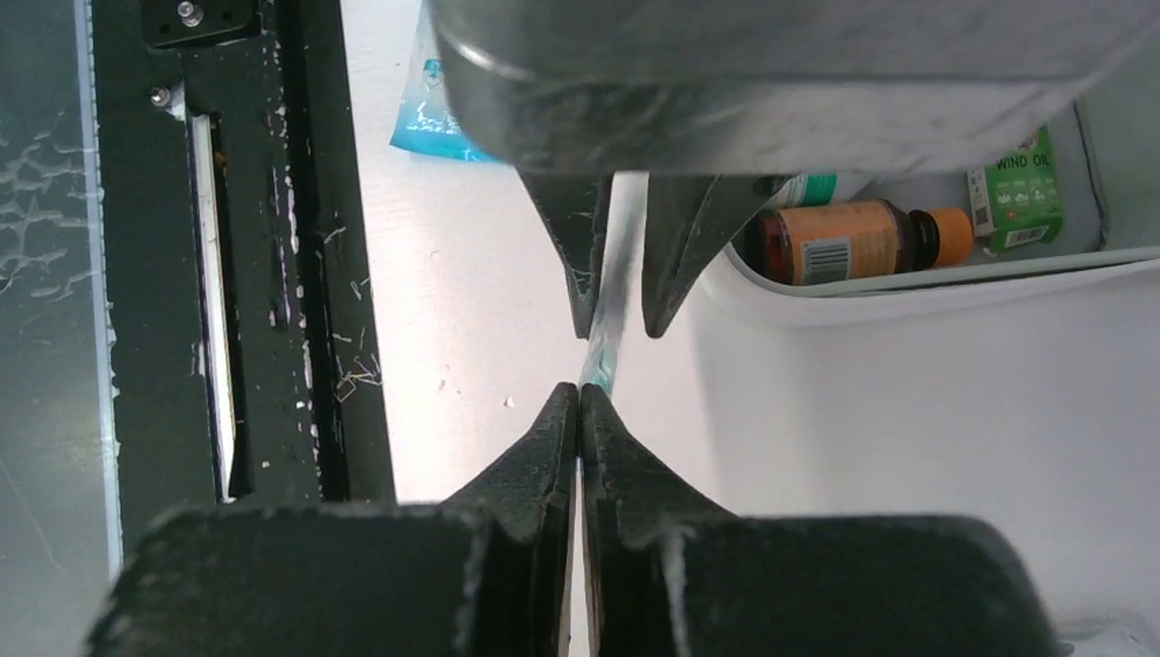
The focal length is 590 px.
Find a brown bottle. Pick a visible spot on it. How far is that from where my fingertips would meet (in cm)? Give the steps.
Where the fingertips would meet: at (577, 396), depth ≈ 14.9 cm
Brown bottle: at (851, 240), depth ≈ 26.9 cm
Forward = object depth − fingertip depth = 26.9 − 14.9 = 12.0 cm
Right of the fingertips ≈ 12.4 cm
Down from the fingertips ≈ -5.8 cm
Straight-line distance = √(forward² + right² + down²) = √(12.0² + 12.4² + (-5.8)²) = 18.2 cm
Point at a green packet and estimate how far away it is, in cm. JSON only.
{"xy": [1017, 211], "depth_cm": 28.7}
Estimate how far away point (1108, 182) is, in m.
0.298
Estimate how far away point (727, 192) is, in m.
0.126
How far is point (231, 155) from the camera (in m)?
0.351
